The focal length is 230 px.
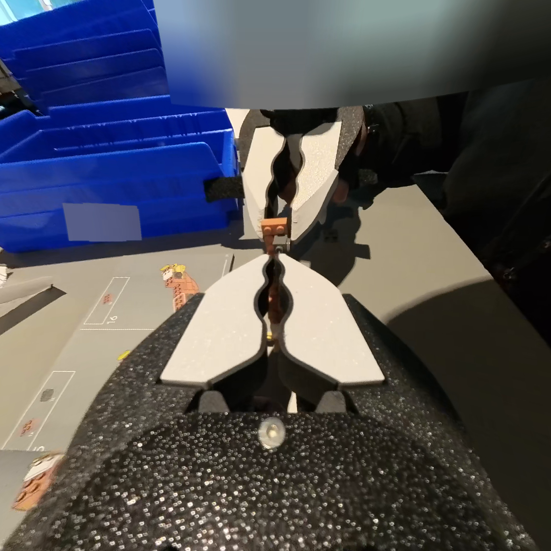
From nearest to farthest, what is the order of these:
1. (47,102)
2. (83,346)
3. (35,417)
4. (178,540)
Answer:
(178,540) < (35,417) < (83,346) < (47,102)

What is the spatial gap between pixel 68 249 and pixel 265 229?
0.28 m

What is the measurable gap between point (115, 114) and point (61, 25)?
23.9cm

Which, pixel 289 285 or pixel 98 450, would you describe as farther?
pixel 289 285

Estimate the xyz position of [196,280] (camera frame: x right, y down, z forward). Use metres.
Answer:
(-0.079, 0.005, 0.231)

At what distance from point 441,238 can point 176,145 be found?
0.933ft

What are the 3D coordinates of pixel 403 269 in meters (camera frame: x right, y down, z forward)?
(0.127, -0.006, 0.229)

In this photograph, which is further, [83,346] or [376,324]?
[83,346]

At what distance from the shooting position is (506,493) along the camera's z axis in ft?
0.41

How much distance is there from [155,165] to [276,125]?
0.385 ft

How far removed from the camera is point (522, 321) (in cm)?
18.6

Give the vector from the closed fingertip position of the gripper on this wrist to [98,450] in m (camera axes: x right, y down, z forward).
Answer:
(-0.037, 0.048, -0.093)

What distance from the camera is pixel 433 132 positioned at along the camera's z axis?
0.29 m

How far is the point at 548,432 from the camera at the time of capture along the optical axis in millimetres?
139

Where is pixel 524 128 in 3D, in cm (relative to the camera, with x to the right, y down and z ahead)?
(20.5, -12.1, 19.0)

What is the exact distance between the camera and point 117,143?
367mm

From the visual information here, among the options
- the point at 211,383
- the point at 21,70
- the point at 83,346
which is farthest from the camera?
the point at 21,70

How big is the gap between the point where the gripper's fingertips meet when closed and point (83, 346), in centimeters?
17.9

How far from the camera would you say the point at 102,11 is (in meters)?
0.40

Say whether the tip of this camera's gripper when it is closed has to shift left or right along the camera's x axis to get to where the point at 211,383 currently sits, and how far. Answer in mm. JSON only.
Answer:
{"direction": "left", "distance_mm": 16}

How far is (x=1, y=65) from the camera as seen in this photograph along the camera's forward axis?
5.341ft

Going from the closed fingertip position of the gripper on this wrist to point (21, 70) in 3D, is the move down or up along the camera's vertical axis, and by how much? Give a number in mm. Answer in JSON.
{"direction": "up", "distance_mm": 370}

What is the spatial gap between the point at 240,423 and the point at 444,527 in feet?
0.13

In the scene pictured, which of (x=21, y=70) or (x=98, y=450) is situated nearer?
(x=98, y=450)

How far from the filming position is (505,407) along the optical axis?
0.489ft

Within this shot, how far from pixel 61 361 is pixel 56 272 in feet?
0.41

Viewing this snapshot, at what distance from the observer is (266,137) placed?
0.18 m
